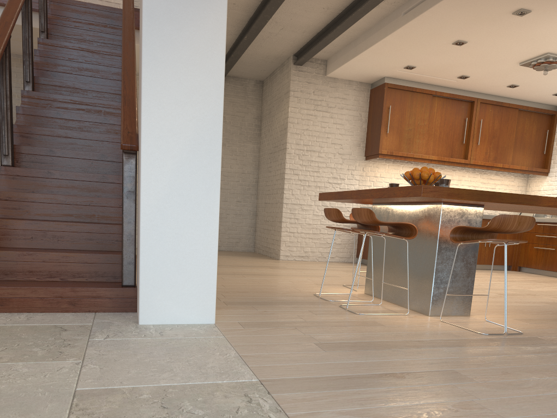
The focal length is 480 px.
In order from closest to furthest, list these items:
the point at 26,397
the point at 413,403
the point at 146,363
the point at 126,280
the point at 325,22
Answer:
the point at 26,397
the point at 413,403
the point at 146,363
the point at 126,280
the point at 325,22

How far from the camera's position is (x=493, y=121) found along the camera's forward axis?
814 cm

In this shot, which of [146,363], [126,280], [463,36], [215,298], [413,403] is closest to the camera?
[413,403]

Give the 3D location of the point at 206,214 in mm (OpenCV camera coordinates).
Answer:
(-420, 33, 2815)

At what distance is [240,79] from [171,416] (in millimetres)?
7967

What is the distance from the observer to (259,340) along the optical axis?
248 cm

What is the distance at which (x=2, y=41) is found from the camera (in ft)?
12.0

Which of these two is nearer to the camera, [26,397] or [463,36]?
[26,397]

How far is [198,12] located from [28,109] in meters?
2.42

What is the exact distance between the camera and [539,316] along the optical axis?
3748 millimetres

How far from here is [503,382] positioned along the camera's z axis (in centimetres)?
201

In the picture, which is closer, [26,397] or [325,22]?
[26,397]

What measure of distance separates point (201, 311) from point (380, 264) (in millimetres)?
1984

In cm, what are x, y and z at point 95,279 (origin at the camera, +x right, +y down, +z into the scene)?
(-124, 47, 318)

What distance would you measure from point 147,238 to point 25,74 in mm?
2848

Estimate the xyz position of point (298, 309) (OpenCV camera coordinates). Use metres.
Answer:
(0.15, 0.74, 3.44)

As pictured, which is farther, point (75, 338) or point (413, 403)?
point (75, 338)

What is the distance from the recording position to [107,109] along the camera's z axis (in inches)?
192

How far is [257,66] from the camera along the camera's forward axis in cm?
821

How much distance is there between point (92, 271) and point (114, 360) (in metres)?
1.31

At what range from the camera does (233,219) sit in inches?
348

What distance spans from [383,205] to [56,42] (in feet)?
13.4

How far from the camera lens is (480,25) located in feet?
18.1
